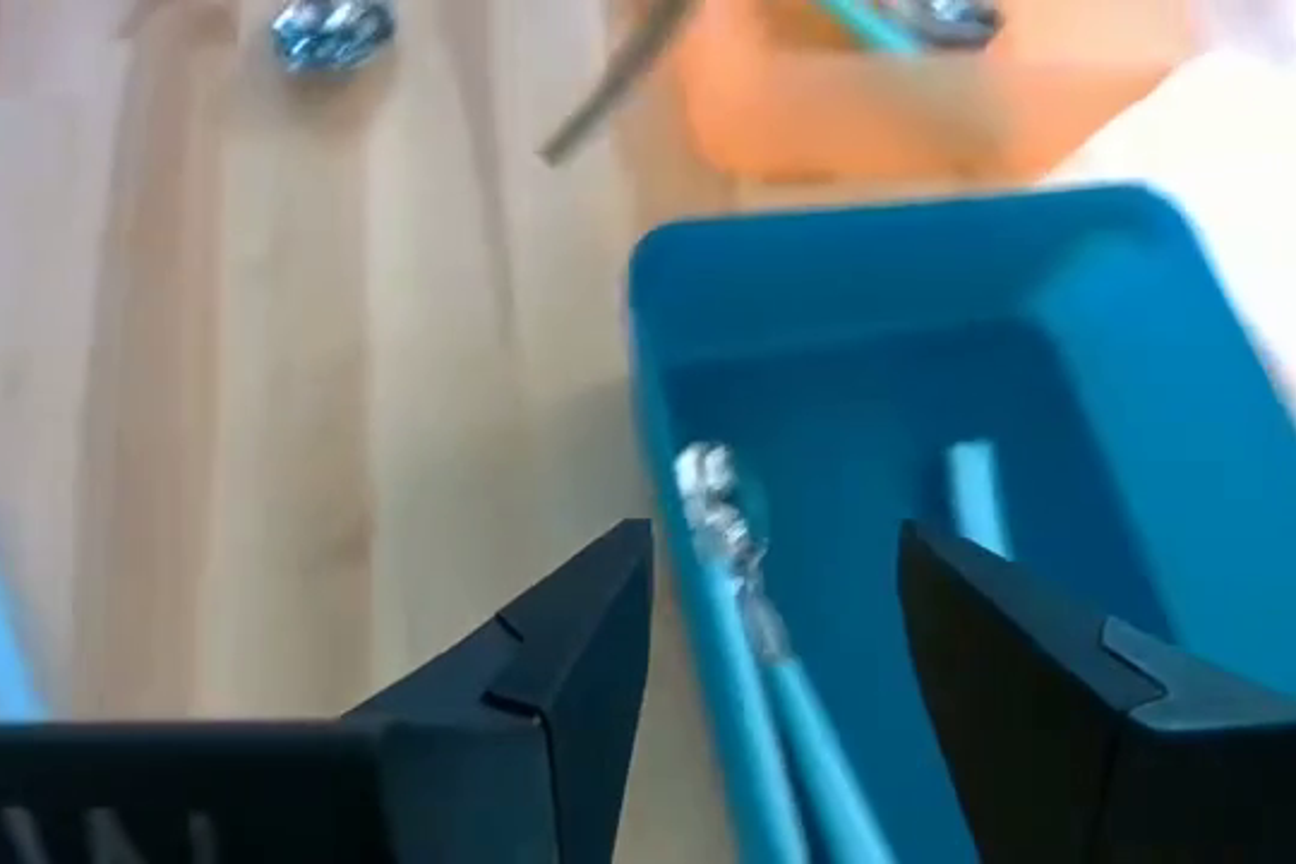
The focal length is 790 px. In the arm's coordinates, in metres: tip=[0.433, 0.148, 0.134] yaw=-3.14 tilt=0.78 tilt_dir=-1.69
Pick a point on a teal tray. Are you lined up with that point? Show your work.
Teal tray: at (1110, 313)
Where the gripper would land if lowered vertically: (705, 672)
Gap right in the image ≈ 0.141 m
Gap up in the image ≈ 0.124 m
Image right, in the arm's axes = (cos(yaw), sin(yaw)) = (cos(-3.14), sin(-3.14)) = (-1.000, -0.002)
Image up, in the arm's axes = (-sin(yaw), cos(yaw)) = (0.002, -1.000)
Move = gap right × image right + gap up × image up = 0.141 × (-1.000, -0.002) + 0.124 × (0.002, -1.000) = (-0.141, -0.124) m
New position = tip + move = (0.433, 0.148) + (-0.141, -0.124) = (0.292, 0.024) m
Distance to move = √((-0.141)² + (-0.124)²) = 0.188 m
Lined up (within 0.02 m)? 0.188 ≥ 0.02, so no
